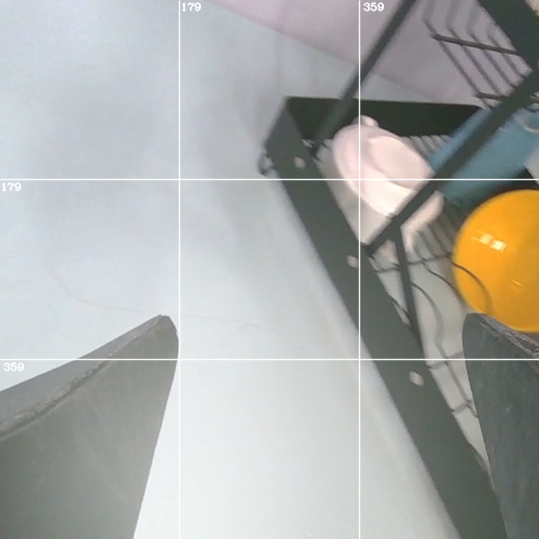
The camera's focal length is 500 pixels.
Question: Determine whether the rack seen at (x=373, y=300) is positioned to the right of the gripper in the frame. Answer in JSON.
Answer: {"result": true}

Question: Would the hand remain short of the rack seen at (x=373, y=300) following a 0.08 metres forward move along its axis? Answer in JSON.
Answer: {"result": true}

